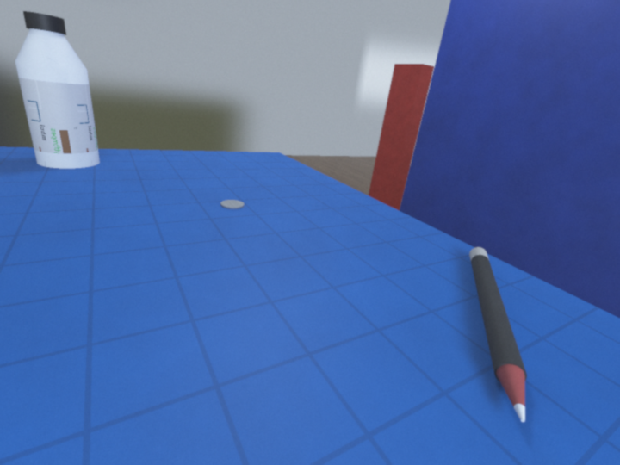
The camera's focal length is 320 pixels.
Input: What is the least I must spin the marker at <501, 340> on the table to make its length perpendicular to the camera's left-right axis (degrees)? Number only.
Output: 18
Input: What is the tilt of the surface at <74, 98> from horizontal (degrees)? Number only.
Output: 90
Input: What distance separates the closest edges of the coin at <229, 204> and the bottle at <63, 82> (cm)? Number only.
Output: 17.3
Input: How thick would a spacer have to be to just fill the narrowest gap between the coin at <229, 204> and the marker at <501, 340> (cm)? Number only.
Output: 19.0
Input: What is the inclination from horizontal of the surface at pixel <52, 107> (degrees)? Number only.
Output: 90
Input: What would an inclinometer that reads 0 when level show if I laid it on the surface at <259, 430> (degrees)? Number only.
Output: 0
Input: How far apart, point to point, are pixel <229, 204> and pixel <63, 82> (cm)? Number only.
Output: 20.1
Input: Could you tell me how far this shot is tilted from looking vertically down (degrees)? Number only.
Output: 67
